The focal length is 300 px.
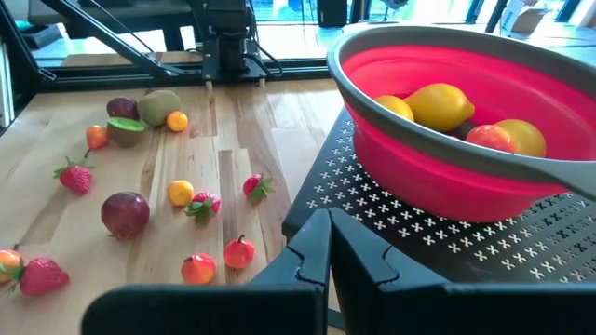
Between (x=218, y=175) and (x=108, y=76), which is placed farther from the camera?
(x=108, y=76)

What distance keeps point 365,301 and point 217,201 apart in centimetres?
32.3

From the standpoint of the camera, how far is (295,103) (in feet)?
1.908

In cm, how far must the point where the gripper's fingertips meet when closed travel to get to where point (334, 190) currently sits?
11.2

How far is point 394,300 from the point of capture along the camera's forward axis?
0.050 meters

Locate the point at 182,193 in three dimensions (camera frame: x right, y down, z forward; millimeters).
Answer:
(-147, 31, 364)

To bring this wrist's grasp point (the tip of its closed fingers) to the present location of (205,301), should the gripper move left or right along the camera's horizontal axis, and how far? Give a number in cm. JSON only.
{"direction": "left", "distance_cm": 2.2}

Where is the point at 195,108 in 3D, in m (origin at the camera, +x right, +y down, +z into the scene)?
(-0.198, -0.107, 0.548)

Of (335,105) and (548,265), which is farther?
(335,105)

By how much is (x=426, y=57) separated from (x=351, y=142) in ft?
0.342

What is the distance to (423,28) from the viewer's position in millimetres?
264

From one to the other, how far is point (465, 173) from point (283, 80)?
0.550 m

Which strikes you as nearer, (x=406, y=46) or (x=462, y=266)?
(x=462, y=266)

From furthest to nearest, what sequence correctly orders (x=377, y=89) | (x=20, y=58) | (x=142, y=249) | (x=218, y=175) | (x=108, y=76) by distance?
1. (x=108, y=76)
2. (x=20, y=58)
3. (x=218, y=175)
4. (x=142, y=249)
5. (x=377, y=89)

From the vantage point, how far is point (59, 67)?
0.590 m

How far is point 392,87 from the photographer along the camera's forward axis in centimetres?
27.0

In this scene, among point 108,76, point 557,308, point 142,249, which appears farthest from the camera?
point 108,76

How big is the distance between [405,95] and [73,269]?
1.217 ft

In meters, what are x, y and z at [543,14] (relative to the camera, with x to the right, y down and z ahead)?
(2.980, -1.906, 3.719)

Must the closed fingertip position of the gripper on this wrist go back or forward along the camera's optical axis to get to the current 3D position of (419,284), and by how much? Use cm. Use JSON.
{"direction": "back", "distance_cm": 5.2}

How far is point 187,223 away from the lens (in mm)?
356

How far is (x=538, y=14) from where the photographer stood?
12.165ft

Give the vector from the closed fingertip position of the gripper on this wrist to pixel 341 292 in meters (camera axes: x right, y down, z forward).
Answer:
(0.000, 0.018, -0.023)

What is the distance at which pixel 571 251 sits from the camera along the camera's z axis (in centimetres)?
19.2

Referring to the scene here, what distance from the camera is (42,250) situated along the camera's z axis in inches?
12.47

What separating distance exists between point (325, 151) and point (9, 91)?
55.8 cm

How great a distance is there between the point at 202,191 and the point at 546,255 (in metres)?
0.354
